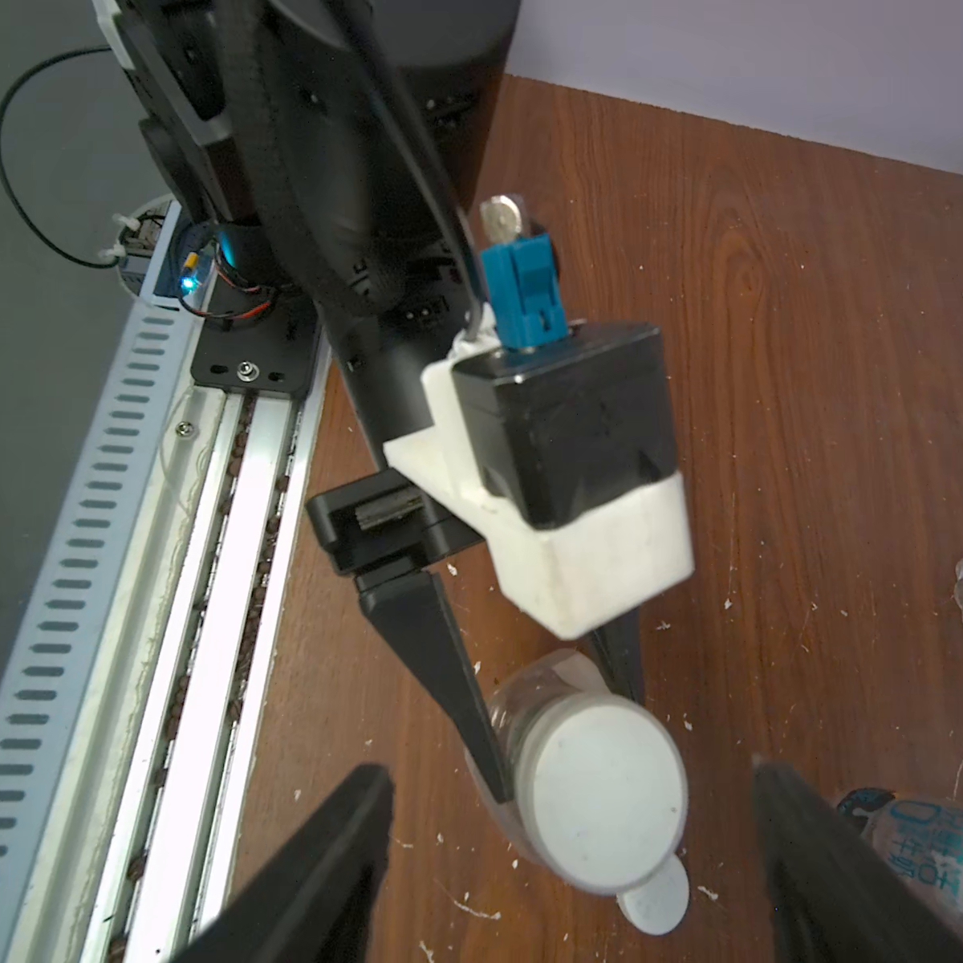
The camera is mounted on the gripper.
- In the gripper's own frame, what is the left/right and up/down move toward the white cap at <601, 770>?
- Right: 1.3 centimetres, then down: 4.1 centimetres
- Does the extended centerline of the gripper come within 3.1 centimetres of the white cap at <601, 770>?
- No
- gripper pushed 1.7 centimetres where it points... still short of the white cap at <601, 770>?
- Yes
